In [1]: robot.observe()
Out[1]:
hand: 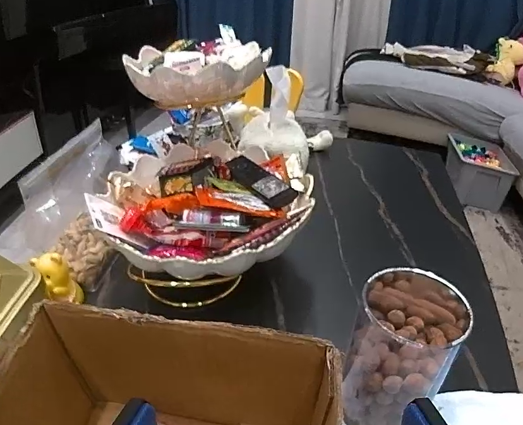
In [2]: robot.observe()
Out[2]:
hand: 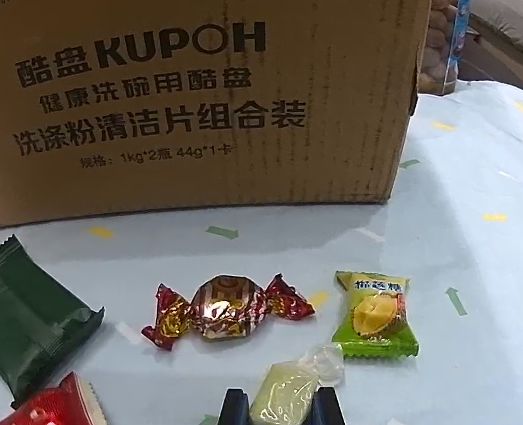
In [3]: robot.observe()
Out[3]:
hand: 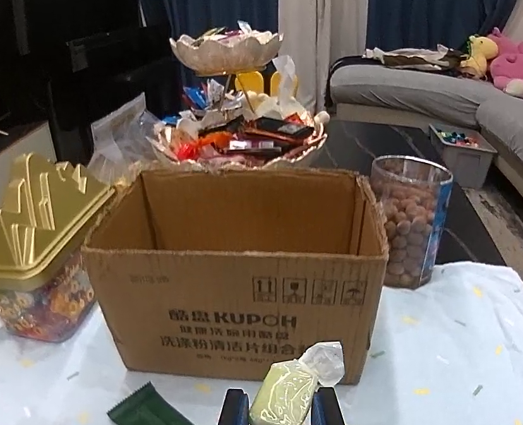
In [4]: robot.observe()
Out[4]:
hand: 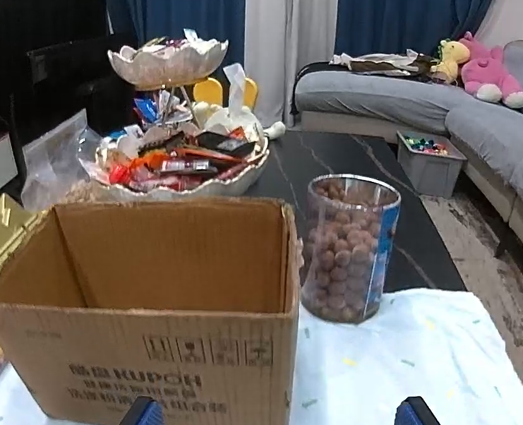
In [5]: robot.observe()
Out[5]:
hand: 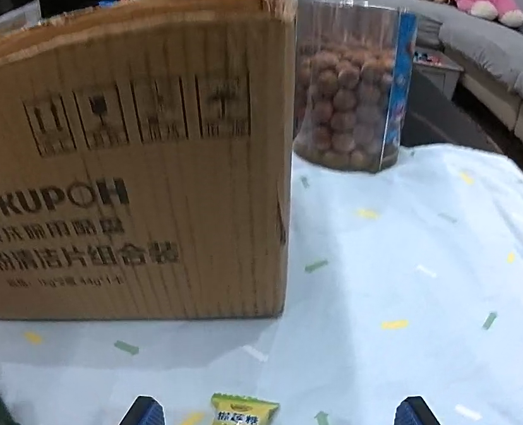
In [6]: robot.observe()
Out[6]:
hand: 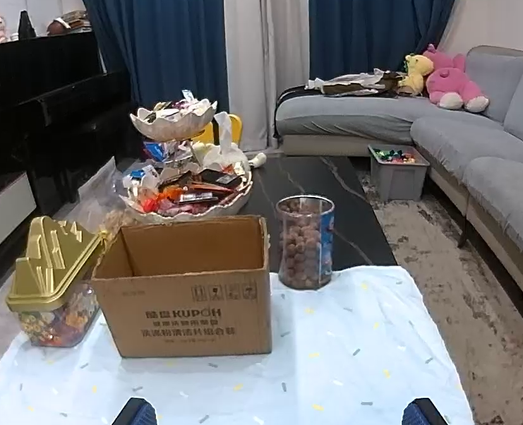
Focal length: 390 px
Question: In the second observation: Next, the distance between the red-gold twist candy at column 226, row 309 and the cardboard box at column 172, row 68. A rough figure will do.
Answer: 0.1m

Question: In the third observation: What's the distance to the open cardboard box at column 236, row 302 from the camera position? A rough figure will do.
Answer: 0.3m

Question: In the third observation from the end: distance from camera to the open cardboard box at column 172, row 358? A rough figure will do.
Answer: 0.2m

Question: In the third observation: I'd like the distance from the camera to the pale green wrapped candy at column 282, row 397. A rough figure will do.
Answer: 0.1m

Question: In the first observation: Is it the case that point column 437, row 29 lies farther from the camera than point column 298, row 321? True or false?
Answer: true

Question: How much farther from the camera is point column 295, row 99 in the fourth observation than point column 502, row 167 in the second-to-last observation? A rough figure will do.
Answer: 1.6m

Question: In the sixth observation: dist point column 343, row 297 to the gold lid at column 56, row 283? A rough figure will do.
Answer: 0.5m

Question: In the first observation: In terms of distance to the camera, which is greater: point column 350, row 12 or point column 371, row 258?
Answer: point column 350, row 12

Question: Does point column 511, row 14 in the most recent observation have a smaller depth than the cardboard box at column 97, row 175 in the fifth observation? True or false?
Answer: false

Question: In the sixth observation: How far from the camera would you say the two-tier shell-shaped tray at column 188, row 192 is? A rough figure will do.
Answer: 0.8m

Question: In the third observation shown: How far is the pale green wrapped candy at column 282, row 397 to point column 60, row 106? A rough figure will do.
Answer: 1.9m

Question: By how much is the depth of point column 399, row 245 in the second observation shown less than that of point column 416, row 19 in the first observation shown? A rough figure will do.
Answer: 1.9m

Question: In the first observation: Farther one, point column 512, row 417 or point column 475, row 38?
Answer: point column 475, row 38

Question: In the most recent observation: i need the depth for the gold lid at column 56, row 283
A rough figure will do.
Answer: 0.5m

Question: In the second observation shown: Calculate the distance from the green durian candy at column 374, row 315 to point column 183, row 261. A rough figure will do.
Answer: 0.1m

